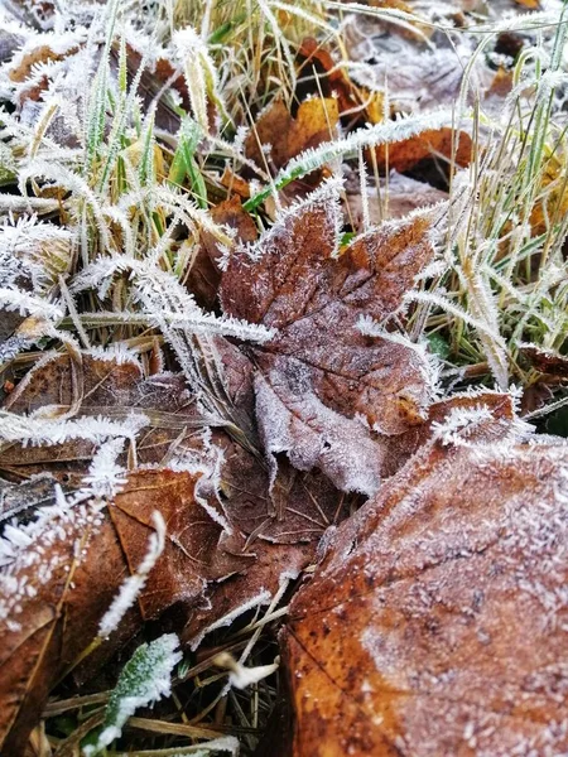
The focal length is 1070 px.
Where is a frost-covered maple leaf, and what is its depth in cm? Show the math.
Pixel: (327, 338)
Endpoints: (317, 192), (347, 490)
Size in the image = √((347 - 317)² + (490 - 192)²) = 300 px
True size ≈ 9.0 cm
Depth = focal length · true size / size in the image = 1070 · 9.0 / 300 = 32.1 cm
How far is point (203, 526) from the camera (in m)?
0.291
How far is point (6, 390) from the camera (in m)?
0.310
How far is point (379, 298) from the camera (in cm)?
32.3
